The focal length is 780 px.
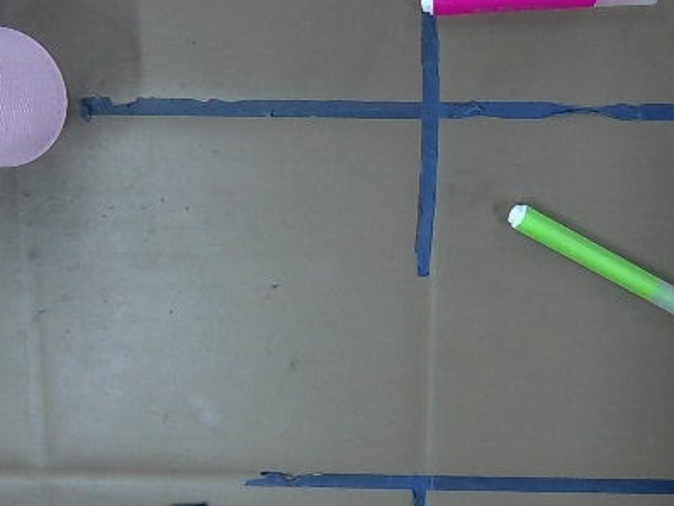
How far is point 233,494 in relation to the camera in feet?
1.720

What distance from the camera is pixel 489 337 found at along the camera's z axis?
1.598 feet

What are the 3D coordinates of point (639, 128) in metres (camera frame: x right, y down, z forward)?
(0.179, -0.074, 0.453)

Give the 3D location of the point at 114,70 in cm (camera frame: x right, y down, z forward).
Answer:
(-13.1, -10.8, 47.2)

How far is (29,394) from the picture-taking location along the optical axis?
52.1 cm

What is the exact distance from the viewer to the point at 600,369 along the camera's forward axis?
486 millimetres

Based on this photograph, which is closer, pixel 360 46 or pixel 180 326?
pixel 360 46

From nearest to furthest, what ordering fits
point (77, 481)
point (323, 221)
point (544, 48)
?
point (544, 48)
point (323, 221)
point (77, 481)

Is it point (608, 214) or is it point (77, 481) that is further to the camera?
point (77, 481)

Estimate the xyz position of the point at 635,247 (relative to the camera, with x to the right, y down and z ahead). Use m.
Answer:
(0.182, -0.004, 0.467)

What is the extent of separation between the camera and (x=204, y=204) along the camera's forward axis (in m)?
0.484

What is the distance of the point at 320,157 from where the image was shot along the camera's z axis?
47.2cm

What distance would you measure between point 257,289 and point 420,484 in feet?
0.543

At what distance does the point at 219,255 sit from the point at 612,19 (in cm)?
27.3

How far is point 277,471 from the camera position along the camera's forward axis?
20.40 inches

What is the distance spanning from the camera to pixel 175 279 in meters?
0.496

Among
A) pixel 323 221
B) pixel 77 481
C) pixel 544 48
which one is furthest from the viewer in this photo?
pixel 77 481

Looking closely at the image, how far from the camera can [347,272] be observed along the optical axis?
1.594 feet

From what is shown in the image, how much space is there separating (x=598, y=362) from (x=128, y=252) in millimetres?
300

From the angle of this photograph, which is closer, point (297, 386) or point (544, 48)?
point (544, 48)

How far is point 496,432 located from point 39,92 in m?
0.338

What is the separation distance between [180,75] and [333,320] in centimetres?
17.4

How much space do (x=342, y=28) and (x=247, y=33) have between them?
56 mm
